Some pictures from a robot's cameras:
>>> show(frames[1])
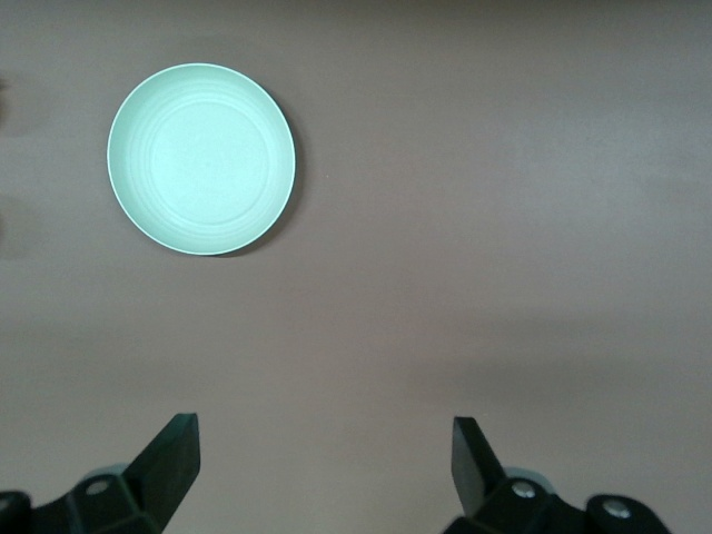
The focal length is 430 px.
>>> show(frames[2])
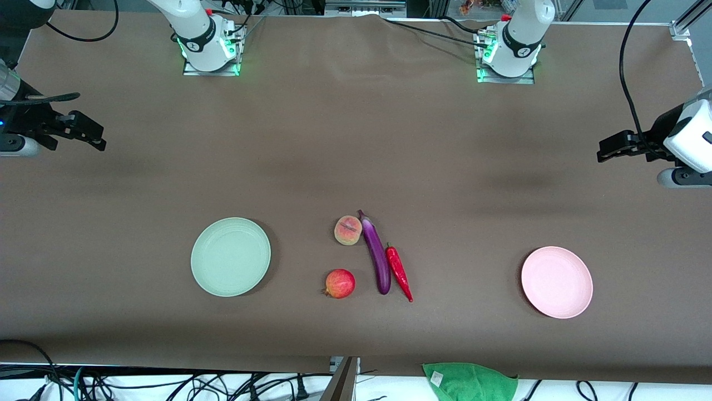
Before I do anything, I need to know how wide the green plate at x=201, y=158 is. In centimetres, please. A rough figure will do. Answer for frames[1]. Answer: 23
